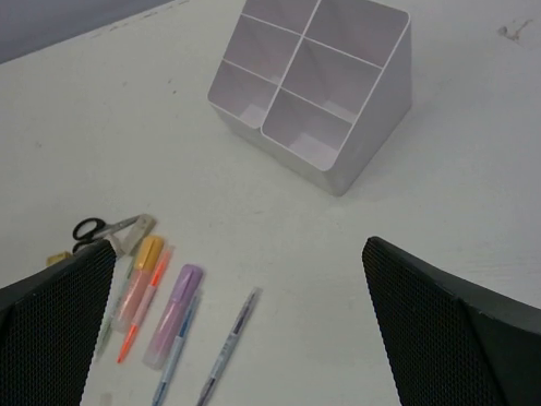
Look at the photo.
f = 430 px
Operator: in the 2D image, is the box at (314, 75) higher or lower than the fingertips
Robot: higher
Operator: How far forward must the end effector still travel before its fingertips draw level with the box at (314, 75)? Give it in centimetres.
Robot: 31.3
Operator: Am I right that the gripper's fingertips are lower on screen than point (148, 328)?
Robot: no
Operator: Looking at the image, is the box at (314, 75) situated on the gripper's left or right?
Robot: right
